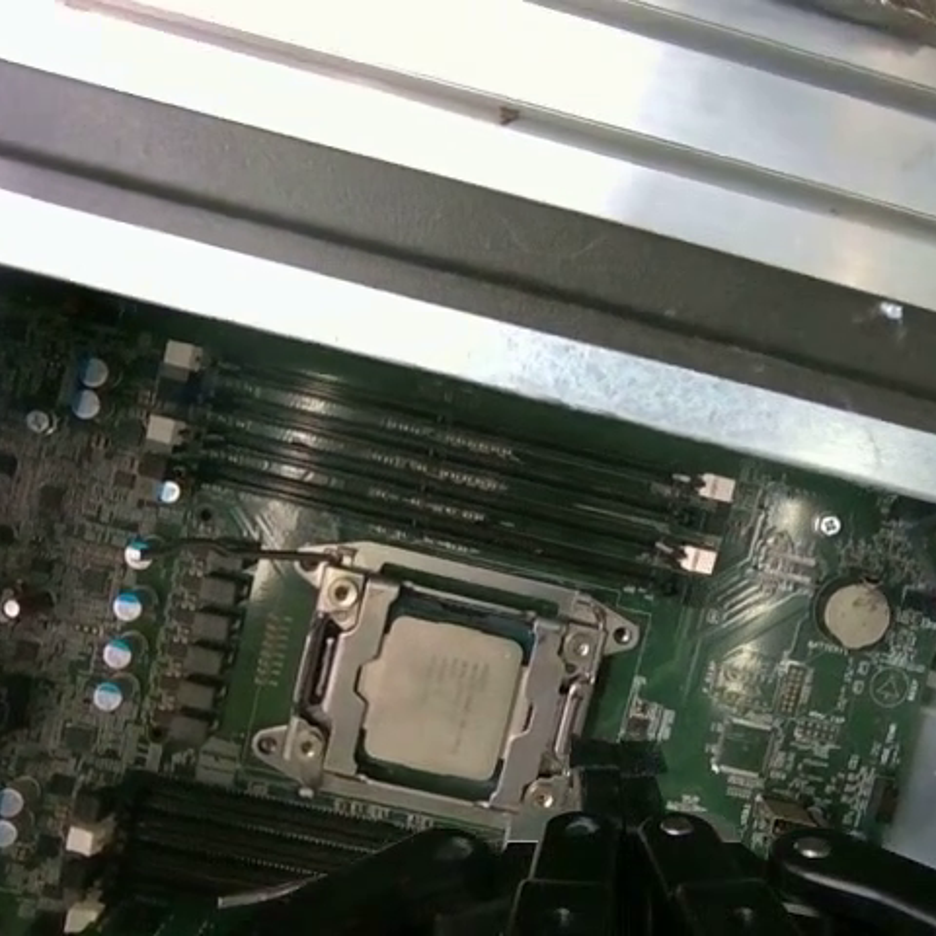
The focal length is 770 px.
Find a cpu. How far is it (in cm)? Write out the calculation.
Location: (441, 691)
Edges: (359, 678), (510, 716)
Apparent span = √((510 − 359)² + (716 − 678)²) = 156 px
Real span ≈ 4.5 cm
Depth = focal length × real span / apparent span = 770 × 4.5 / 156 = 22.2 cm
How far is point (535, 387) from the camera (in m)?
0.08
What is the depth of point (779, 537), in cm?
23.5
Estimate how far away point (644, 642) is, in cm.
23.4
